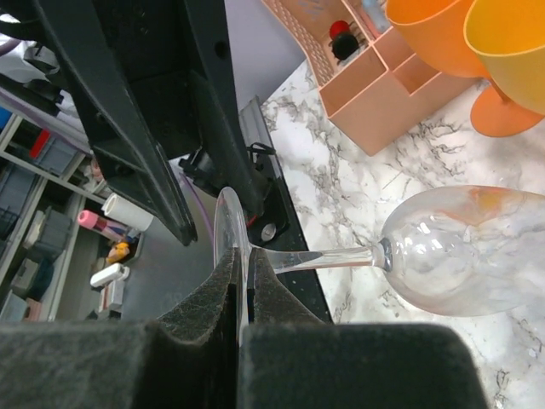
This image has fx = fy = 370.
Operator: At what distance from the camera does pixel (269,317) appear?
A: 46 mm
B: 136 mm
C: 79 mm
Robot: C
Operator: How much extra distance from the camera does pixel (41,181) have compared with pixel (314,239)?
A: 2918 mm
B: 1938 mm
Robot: B
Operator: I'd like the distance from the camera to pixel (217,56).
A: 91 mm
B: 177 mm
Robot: B
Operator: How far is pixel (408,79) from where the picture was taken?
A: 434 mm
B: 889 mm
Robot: A
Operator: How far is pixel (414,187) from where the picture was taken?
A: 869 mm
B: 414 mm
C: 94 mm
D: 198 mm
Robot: B
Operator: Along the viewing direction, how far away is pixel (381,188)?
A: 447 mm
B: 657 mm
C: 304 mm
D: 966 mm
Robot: A
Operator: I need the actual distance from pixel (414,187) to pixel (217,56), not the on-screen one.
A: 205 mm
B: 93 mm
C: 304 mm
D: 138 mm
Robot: C
